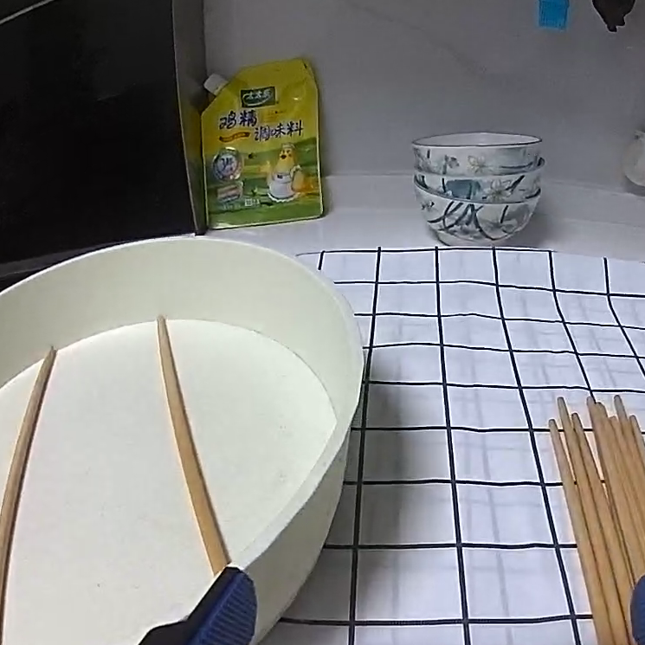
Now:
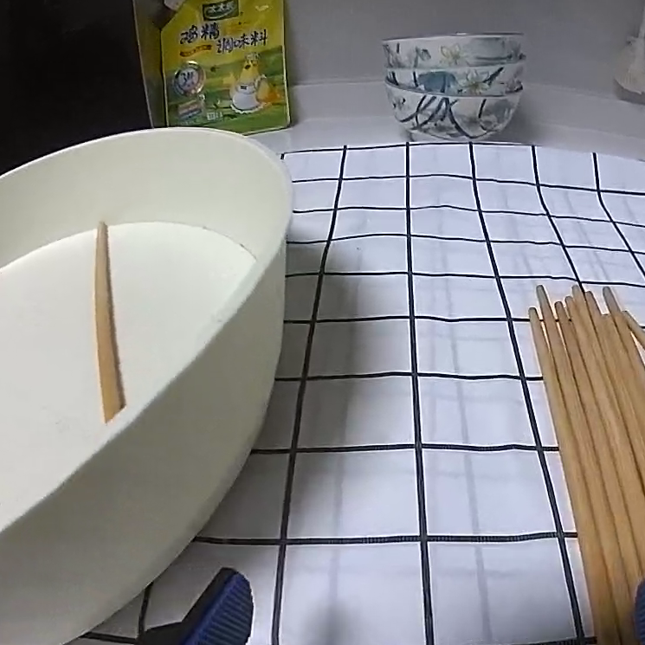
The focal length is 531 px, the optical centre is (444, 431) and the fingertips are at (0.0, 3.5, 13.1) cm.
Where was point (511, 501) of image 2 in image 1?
[534, 590]
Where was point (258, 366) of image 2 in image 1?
[338, 487]
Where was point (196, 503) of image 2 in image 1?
[288, 595]
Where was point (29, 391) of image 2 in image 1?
[113, 482]
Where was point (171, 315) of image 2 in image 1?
[242, 420]
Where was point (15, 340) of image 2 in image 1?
[89, 429]
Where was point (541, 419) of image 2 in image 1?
[558, 520]
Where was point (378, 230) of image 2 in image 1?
[414, 339]
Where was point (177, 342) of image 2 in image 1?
[253, 449]
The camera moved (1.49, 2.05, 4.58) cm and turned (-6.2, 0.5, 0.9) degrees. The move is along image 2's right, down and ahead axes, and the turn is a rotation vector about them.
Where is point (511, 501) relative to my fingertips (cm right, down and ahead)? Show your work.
Same point in image 1: (534, 590)
Lens distortion: too large to triangulate
Depth: about 18.7 cm
Right of the camera = (x - centre x) * depth / focal length = (511 - 444) * 18.7 / 531 = 2.4 cm
Down from the camera = (y - centre y) * depth / focal length = (501 - 431) * 18.7 / 531 = 2.5 cm
From the fingertips = (right, down, depth) - fingertips = (2.4, 2.5, 18.7) - (0.0, 3.5, 13.1) = (2.4, -1.0, 5.6) cm
Is that point where the fingertips would close? no
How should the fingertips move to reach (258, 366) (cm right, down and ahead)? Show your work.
Same point in image 1: (338, 487)
Lens distortion: too large to triangulate
Depth: about 15.7 cm
Right of the camera: about -5.8 cm
Down from the camera: about -2.0 cm
From the fingertips = (right, down, depth) - fingertips = (-5.8, -2.0, 15.7) - (0.0, 3.5, 13.1) = (-5.8, -5.5, 2.6) cm
Is that point where the fingertips would close? no
